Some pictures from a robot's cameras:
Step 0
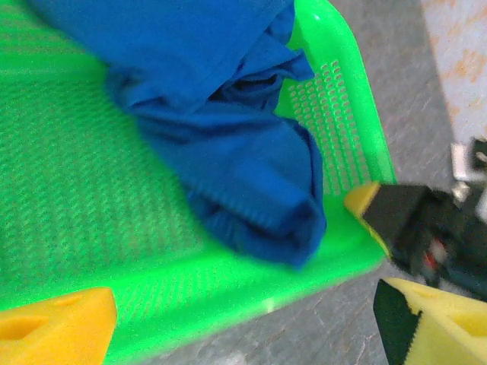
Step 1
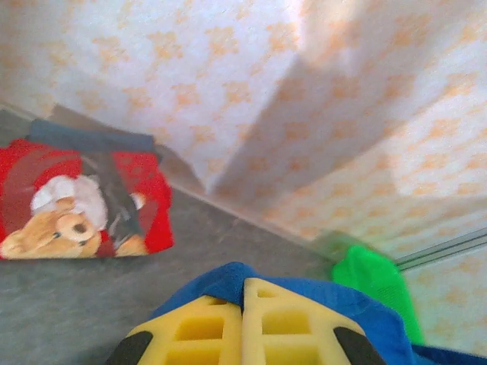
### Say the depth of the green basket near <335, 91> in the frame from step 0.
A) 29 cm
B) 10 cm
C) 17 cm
A

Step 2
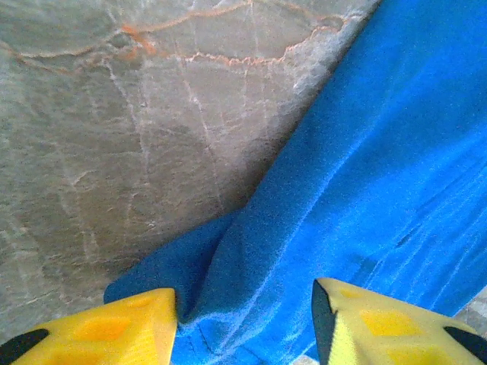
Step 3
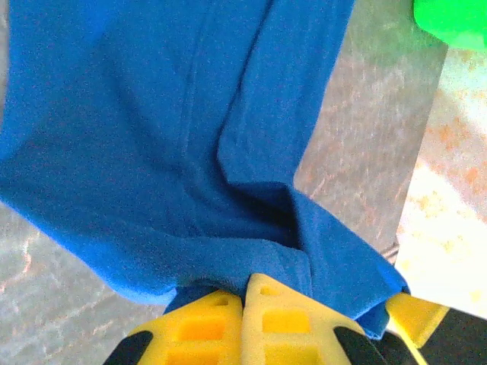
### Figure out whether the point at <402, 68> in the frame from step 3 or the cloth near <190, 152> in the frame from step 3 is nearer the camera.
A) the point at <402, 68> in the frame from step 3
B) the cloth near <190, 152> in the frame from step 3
B

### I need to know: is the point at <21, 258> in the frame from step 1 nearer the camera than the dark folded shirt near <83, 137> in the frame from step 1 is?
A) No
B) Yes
B

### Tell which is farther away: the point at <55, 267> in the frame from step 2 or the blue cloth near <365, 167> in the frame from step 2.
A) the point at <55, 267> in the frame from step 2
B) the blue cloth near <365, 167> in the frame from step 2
B

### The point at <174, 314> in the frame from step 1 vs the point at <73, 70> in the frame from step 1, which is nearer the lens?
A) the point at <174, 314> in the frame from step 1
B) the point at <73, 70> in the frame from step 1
A

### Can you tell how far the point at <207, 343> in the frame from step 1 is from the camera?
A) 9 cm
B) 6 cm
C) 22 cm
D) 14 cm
B

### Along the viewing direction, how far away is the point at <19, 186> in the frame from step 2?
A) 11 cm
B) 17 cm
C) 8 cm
C

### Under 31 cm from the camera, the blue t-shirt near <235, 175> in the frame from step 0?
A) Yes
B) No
A

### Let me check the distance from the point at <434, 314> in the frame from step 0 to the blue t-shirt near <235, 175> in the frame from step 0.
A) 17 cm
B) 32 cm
A

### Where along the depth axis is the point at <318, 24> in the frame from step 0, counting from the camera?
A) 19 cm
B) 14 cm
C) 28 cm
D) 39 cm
C

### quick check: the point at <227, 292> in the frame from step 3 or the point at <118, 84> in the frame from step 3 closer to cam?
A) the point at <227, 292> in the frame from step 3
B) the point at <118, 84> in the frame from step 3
A

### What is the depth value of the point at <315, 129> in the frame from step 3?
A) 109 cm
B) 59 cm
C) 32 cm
C

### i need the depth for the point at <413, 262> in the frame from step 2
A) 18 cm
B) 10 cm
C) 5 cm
A

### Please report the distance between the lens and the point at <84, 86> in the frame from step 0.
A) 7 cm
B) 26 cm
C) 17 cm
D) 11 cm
B

